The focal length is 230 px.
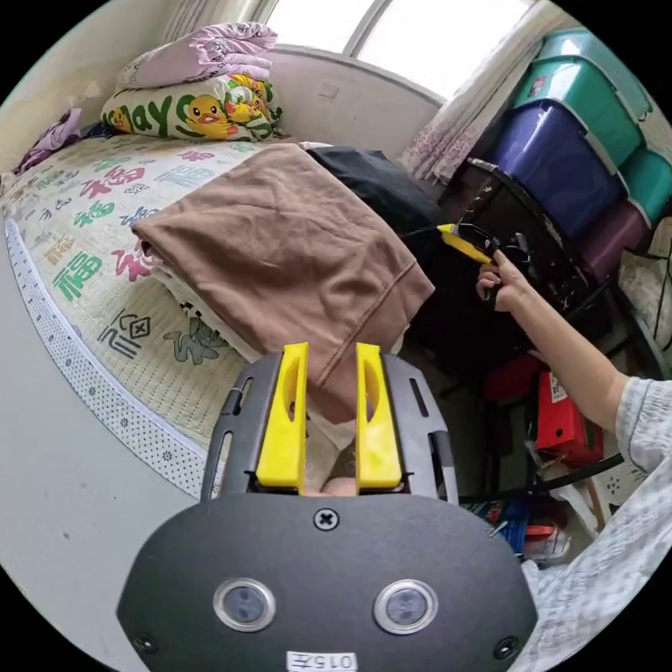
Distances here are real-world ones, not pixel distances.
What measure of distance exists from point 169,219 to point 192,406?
221mm

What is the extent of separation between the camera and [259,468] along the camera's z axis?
6.1cm

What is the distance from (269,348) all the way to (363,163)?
0.51m

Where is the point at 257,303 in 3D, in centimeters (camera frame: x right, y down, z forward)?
(-7.9, -3.4, 22.2)

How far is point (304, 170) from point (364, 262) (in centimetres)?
18.7

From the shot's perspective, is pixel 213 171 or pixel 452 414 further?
pixel 452 414

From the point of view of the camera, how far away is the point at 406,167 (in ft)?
2.72

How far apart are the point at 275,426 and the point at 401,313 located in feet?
0.88

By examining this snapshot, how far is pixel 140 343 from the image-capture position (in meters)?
0.21

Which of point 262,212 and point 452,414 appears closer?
point 262,212

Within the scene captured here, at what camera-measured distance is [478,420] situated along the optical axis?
1.04 m

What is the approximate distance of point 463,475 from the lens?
33.09 inches

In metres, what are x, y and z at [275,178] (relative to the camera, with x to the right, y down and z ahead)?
(-0.084, -0.224, 0.271)

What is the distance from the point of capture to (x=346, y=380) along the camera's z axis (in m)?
0.23

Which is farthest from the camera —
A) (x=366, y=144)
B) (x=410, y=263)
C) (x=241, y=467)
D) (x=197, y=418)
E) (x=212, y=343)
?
(x=366, y=144)

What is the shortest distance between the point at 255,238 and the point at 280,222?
0.130 ft

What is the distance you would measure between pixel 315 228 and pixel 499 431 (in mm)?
1239

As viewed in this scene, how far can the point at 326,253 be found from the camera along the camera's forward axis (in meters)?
0.26

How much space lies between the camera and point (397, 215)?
0.44 meters

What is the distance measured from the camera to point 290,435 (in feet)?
0.24

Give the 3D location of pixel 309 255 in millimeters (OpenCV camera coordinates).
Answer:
(-30, -94, 254)

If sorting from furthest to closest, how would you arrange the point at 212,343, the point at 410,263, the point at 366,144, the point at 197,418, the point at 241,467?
the point at 366,144
the point at 410,263
the point at 212,343
the point at 197,418
the point at 241,467

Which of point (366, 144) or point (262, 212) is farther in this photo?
point (366, 144)
